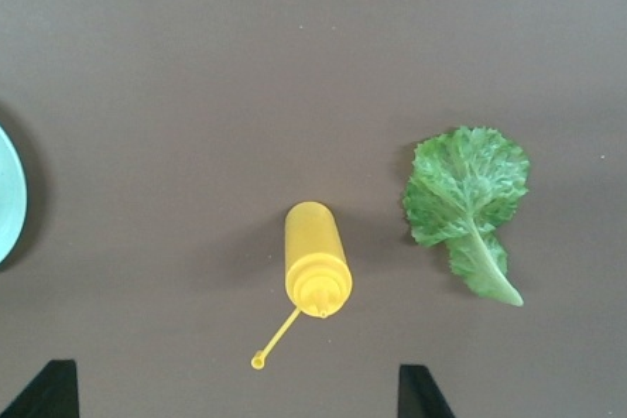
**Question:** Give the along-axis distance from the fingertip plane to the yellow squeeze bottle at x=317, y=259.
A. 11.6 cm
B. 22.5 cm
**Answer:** B

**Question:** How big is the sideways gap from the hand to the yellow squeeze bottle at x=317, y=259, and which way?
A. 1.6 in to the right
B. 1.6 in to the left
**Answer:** A

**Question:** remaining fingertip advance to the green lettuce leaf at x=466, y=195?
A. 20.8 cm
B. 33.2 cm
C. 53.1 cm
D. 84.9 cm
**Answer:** B

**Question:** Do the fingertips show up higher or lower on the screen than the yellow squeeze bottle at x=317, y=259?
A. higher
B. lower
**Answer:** B

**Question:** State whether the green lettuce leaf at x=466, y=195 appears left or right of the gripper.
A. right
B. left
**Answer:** A

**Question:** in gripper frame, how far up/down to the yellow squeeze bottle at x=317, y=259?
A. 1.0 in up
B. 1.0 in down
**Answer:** B

